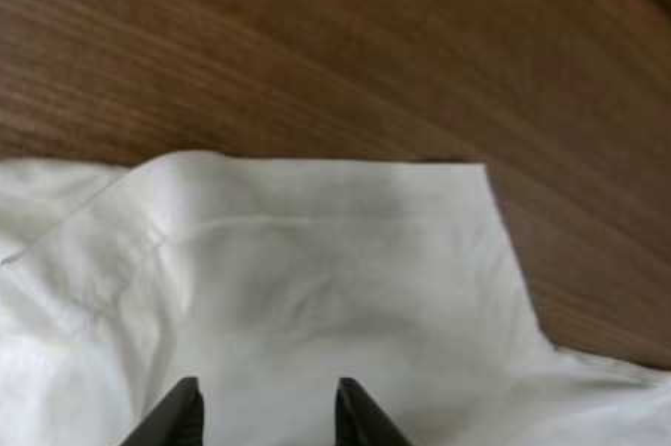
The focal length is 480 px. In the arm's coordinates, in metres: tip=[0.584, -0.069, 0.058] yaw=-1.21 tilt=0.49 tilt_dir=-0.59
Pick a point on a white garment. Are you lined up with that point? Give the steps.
White garment: at (23, 287)
Going straight down, the gripper lands at: (194, 308)
Gap right in the image: about -0.047 m
Gap up in the image: about 0.012 m
Image right, in the arm's axes = (cos(yaw), sin(yaw)) = (cos(-1.21), sin(-1.21)) = (0.353, -0.936)
Image up, in the arm's axes = (-sin(yaw), cos(yaw)) = (0.936, 0.353)
Move = gap right * image right + gap up * image up = -0.047 * (0.353, -0.936) + 0.012 * (0.936, 0.353) = (-0.005, 0.048) m
Target = tip + move = (0.584, -0.069) + (-0.005, 0.048) = (0.579, -0.021) m
Distance to move = sqrt((-0.005)^2 + 0.048^2) = 0.048 m
Lined up (within 0.02 m)? 0.048 >= 0.02, so no
